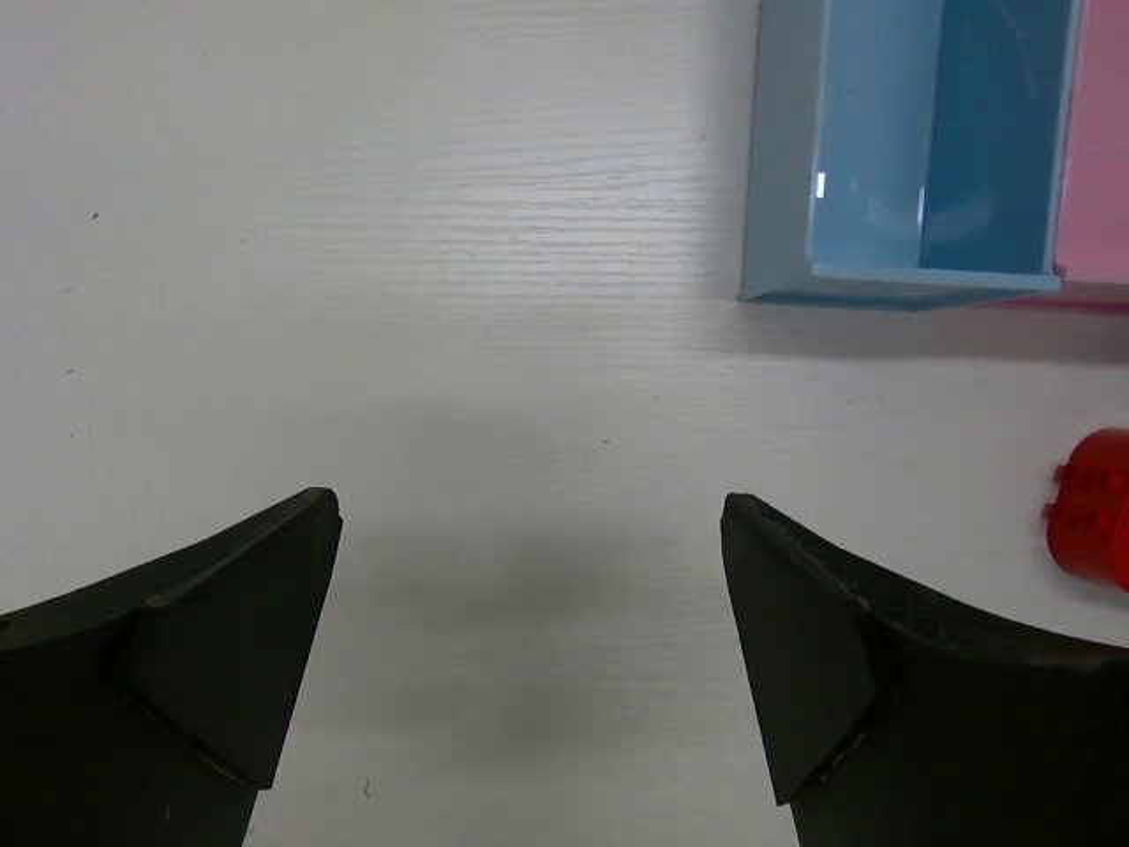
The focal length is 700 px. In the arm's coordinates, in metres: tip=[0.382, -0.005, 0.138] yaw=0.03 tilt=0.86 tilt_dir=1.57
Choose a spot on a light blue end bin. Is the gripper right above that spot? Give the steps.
Light blue end bin: at (927, 149)
Spot straight below the gripper: (527, 464)
Gap right in the image ≈ 0.155 m
Gap up in the image ≈ 0.123 m
Image right, in the arm's axes = (cos(yaw), sin(yaw)) = (cos(0.03), sin(0.03)) = (1.000, 0.030)
Image up, in the arm's axes = (-sin(yaw), cos(yaw)) = (-0.030, 1.000)
Move = gap right × image right + gap up × image up = 0.155 × (1.000, 0.030) + 0.123 × (-0.030, 1.000) = (0.151, 0.128) m
New position = tip + move = (0.382, -0.005) + (0.151, 0.128) = (0.533, 0.123) m
Length of the move = √(0.151² + 0.128²) = 0.198 m
Lined up (within 0.02 m)? 0.198 ≥ 0.02, so no
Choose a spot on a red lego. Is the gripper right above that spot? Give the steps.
Red lego: at (1098, 509)
Spot straight below the gripper: (527, 464)
Gap right in the image ≈ 0.214 m
Gap up in the image ≈ -0.014 m
Image right, in the arm's axes = (cos(yaw), sin(yaw)) = (cos(0.03), sin(0.03)) = (1.000, 0.030)
Image up, in the arm's axes = (-sin(yaw), cos(yaw)) = (-0.030, 1.000)
Move = gap right × image right + gap up × image up = 0.214 × (1.000, 0.030) + (-0.014) × (-0.030, 1.000) = (0.214, -0.008) m
New position = tip + move = (0.382, -0.005) + (0.214, -0.008) = (0.596, -0.013) m
Length of the move = √(0.214² + (-0.008)²) = 0.214 m
Lined up (within 0.02 m)? 0.214 ≥ 0.02, so no
